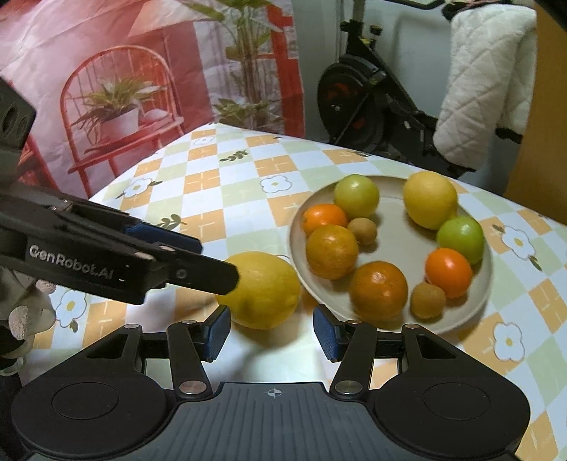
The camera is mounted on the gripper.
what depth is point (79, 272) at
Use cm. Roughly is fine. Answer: About 8 centimetres
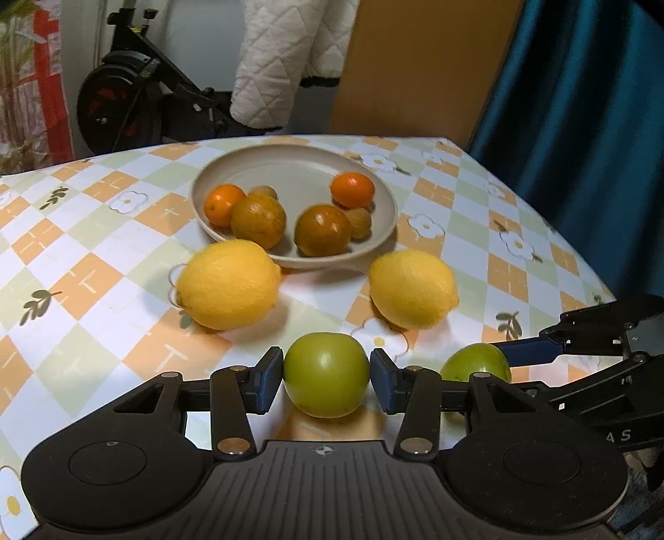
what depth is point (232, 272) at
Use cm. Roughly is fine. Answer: About 17 centimetres
